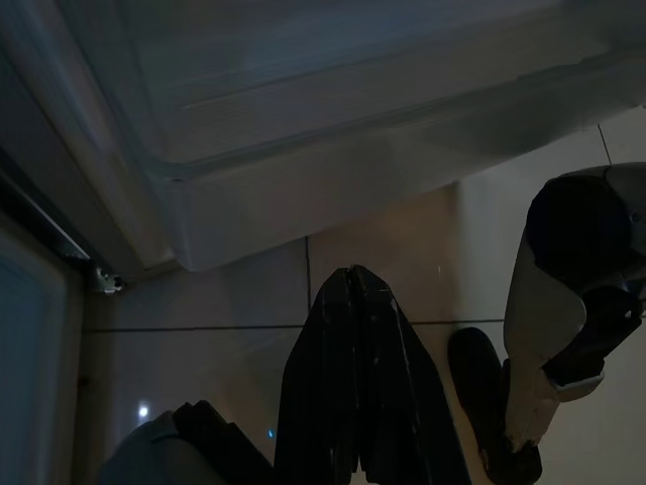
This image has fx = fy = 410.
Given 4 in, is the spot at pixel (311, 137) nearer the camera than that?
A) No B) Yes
A)
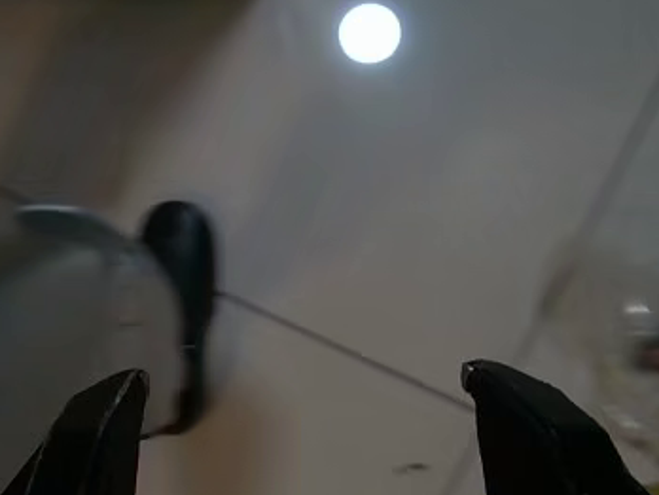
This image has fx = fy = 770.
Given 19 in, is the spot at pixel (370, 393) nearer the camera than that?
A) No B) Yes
A)
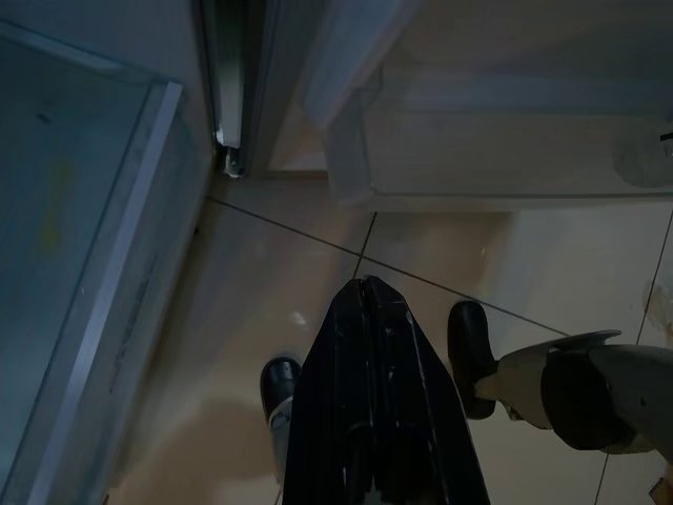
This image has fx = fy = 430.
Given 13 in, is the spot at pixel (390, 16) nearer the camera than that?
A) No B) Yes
B)
